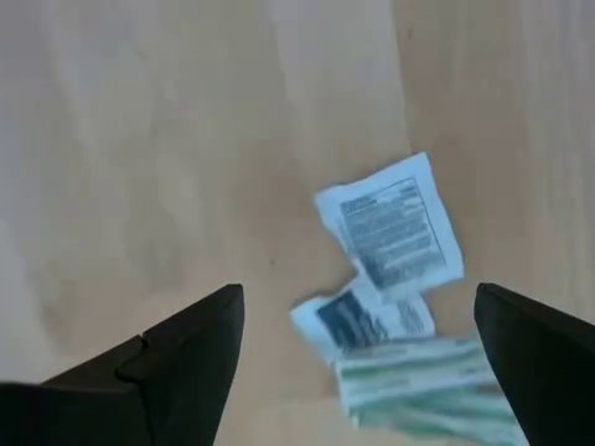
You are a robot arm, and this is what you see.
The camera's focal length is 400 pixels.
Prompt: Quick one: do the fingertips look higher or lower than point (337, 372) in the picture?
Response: higher

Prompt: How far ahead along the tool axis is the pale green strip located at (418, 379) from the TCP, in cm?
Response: 5.3 cm

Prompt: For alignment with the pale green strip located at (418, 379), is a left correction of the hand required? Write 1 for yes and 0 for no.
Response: 0

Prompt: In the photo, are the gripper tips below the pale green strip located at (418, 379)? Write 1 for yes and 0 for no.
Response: 0

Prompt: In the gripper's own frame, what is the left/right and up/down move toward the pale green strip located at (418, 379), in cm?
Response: 3.5 cm to the right; 7.4 cm down

